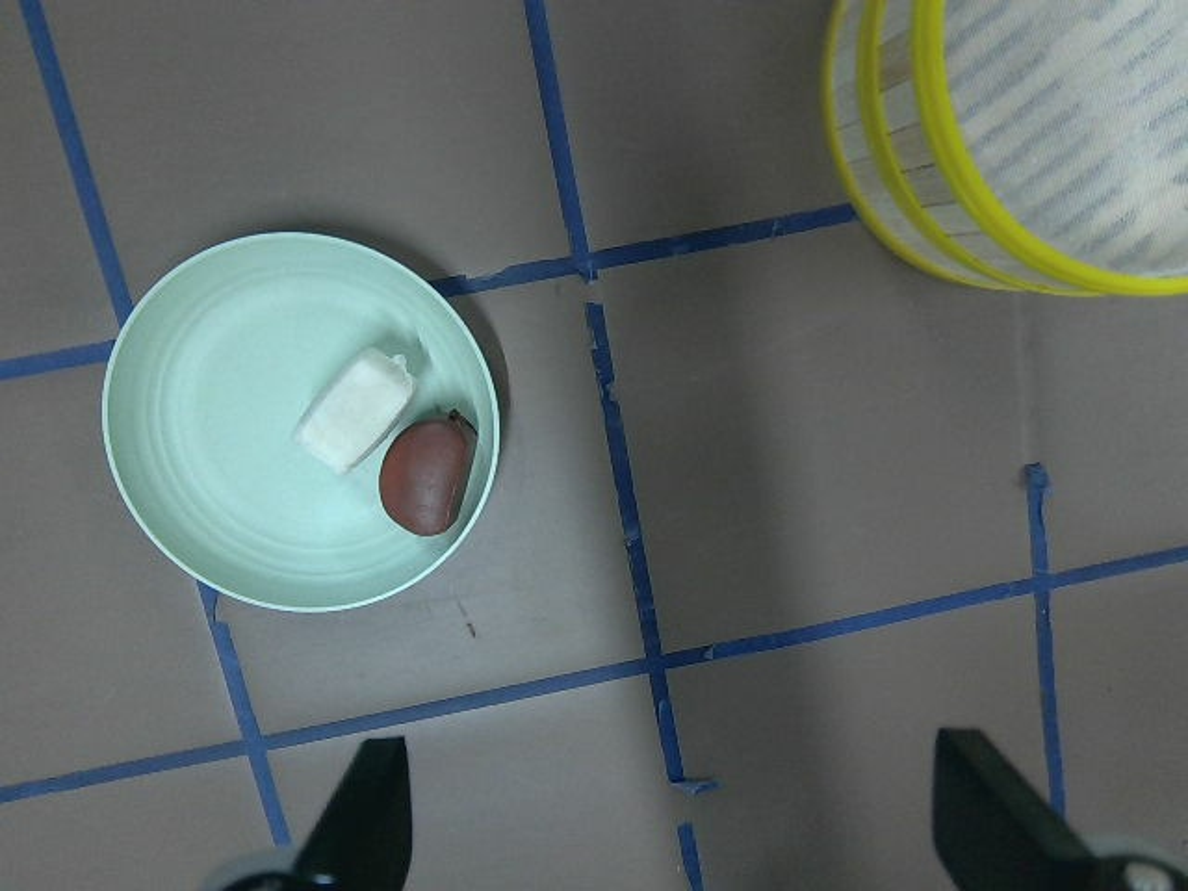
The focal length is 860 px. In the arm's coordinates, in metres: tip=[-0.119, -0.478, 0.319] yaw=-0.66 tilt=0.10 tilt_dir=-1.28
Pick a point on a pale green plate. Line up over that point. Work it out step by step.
Pale green plate: pixel (236, 338)
Going straight down, the gripper lands at: (575, 450)
Gap right in the image ≈ -0.177 m
Gap up in the image ≈ 0.068 m
Image right, in the arm's axes = (cos(yaw), sin(yaw)) = (cos(-0.66), sin(-0.66)) = (0.790, -0.613)
Image up, in the arm's axes = (-sin(yaw), cos(yaw)) = (0.613, 0.790)
Move = gap right × image right + gap up × image up = -0.177 × (0.790, -0.613) + 0.068 × (0.613, 0.790) = (-0.098, 0.162) m
Target = tip + move = (-0.119, -0.478) + (-0.098, 0.162) = (-0.217, -0.316) m
Distance to move = √((-0.098)² + 0.162²) = 0.189 m
Lined up before moving (within 0.02 m)? 0.189 ≥ 0.02, so no
